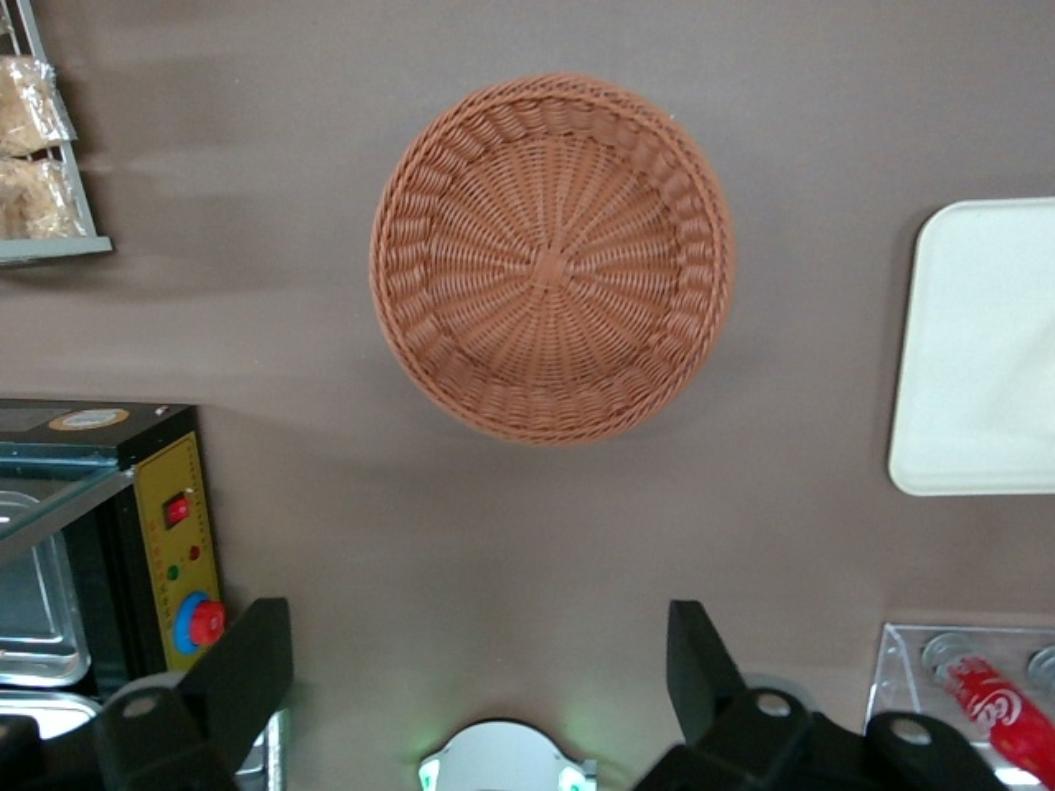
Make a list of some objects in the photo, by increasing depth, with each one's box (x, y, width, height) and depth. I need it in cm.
1. black and yellow oven: [0, 400, 224, 300]; 52.6 cm
2. clear plastic food package: [0, 158, 86, 81]; 53.5 cm
3. red soda bottle: [923, 633, 132, 158]; 54.3 cm
4. brown wicker basket: [371, 74, 363, 371]; 55.0 cm
5. metal tray: [0, 489, 89, 198]; 57.1 cm
6. white rectangular tray: [889, 198, 166, 298]; 58.1 cm
7. metal tray: [0, 690, 101, 50]; 58.8 cm

